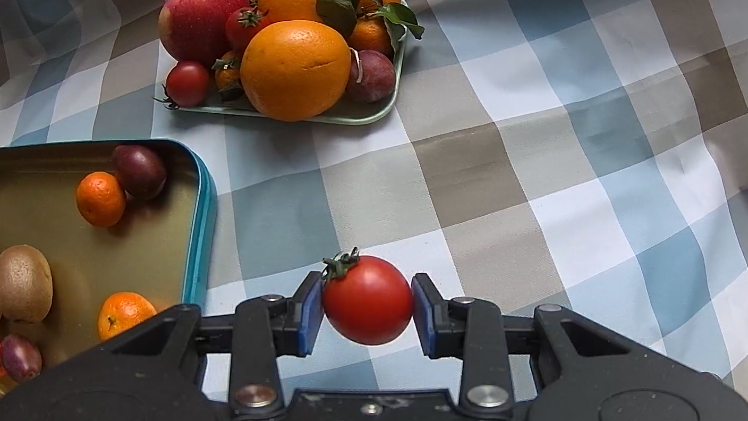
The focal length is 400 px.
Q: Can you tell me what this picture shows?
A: A gripper holds a red tomato above a checked tablecloth, with a tray of fruit at the left and a pile of fruit on another tray at the top.
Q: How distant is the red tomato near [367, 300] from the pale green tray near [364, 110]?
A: 6.8 inches
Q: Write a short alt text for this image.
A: A gripper holding a piece of produce over a checked cloth.
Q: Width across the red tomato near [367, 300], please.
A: 1.2 inches
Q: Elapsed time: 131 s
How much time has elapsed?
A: 131 seconds
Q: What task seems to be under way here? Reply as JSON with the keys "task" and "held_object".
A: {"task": "moving produce between trays", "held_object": "red tomato"}
